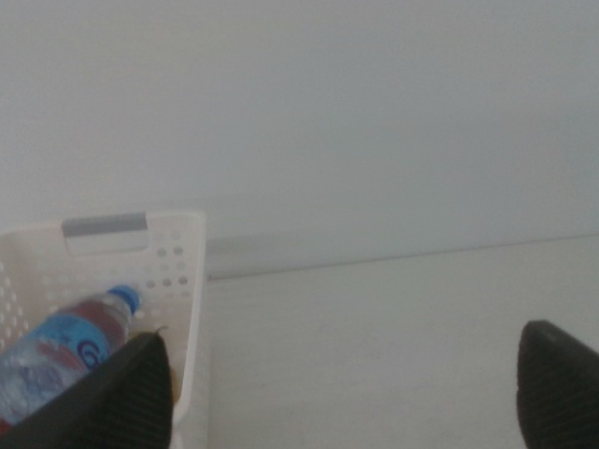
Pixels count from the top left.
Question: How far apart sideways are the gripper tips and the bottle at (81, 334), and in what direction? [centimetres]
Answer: Around 18.5 cm left.

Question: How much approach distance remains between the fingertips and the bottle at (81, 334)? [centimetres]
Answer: Estimated 26.5 cm.

